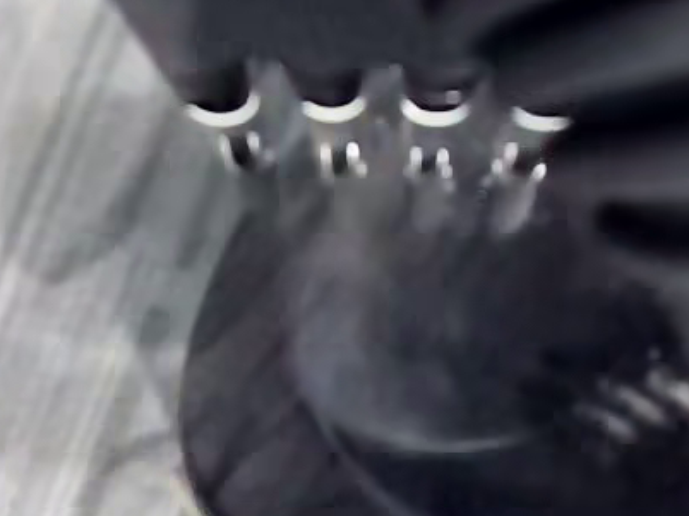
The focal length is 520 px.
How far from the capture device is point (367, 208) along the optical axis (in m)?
0.218

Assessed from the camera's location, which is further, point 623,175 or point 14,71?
point 14,71

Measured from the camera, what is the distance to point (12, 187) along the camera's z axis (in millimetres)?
511

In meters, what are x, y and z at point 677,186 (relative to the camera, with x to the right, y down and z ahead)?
(0.039, -0.009, 0.058)

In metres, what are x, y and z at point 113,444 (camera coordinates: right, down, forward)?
(-0.251, 0.206, 0.575)

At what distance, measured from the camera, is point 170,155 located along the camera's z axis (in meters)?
0.576

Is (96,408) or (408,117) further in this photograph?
(96,408)

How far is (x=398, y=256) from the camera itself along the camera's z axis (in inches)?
6.37

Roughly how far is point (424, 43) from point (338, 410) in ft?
0.347

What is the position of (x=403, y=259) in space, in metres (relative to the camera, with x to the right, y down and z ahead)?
(0.018, 0.001, 0.161)

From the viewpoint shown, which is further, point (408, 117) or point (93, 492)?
point (93, 492)

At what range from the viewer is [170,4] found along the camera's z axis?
9.3 cm

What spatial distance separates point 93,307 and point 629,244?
568mm

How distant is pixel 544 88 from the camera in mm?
61

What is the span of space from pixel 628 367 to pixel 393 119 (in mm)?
126

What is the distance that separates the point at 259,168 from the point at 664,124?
0.617 ft

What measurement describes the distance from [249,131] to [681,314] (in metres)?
0.121

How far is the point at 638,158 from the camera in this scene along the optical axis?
2.32 inches

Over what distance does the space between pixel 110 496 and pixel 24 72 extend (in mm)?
428

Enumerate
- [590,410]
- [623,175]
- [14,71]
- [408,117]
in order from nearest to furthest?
[623,175]
[590,410]
[408,117]
[14,71]

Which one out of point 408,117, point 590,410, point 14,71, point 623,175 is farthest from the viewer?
point 14,71

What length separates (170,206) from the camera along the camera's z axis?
0.580 meters

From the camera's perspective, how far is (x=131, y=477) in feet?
1.928
